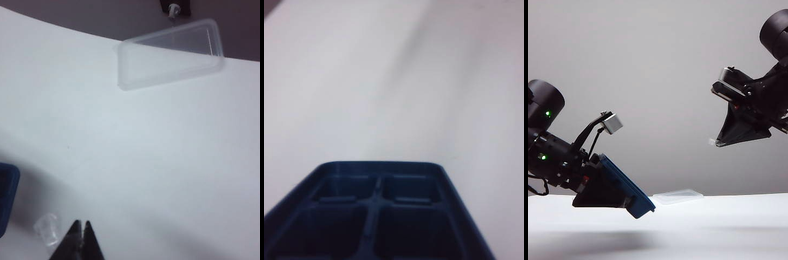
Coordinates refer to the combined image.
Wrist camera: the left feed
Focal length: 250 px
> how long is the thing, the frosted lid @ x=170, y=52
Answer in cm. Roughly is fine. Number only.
12
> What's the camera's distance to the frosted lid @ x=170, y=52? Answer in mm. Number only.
298
